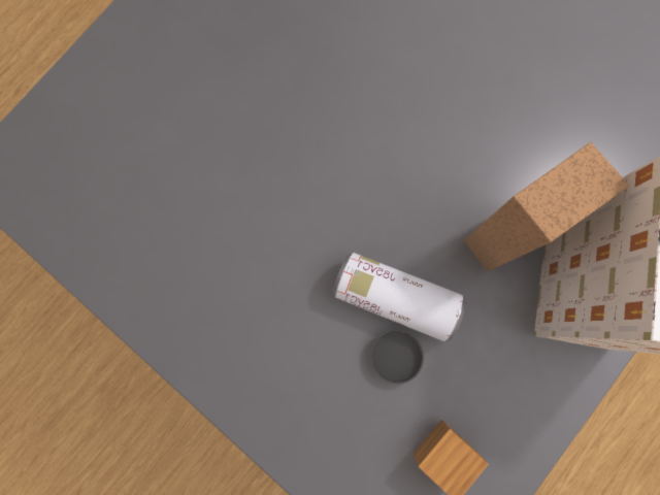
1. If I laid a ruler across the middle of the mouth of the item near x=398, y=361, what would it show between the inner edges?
5.4 cm
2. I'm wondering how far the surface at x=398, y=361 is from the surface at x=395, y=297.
8.3 cm
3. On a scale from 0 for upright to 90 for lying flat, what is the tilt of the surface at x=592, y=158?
90 deg
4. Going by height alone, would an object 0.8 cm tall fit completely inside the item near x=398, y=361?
Yes
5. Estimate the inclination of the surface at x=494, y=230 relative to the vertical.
0 deg
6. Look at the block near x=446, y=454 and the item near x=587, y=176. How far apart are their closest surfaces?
17.1 cm
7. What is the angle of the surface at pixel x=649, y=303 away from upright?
1 deg
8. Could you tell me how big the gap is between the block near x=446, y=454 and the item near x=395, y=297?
8.3 cm
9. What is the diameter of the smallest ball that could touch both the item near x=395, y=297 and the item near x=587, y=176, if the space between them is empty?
4.5 cm
